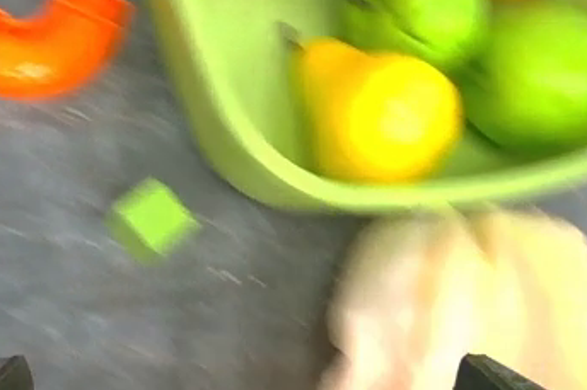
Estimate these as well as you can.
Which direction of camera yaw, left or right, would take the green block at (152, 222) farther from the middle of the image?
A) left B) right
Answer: B
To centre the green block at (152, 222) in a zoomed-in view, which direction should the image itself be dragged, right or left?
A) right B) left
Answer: A
